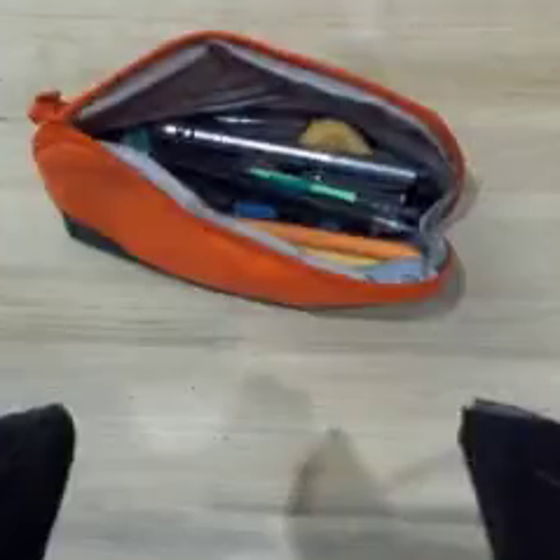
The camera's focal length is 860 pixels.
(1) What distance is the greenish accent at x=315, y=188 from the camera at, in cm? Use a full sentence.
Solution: The estimated depth of the greenish accent at x=315, y=188 from the camera is 44.7 centimeters.
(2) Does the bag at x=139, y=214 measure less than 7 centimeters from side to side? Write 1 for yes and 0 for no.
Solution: 0
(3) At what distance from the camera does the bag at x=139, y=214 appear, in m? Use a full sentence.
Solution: The bag at x=139, y=214 appears at a camera distance of 0.436 meters.
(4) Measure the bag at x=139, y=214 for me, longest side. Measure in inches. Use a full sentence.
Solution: At its longest, the bag at x=139, y=214 measures roughly 8.5 inches.
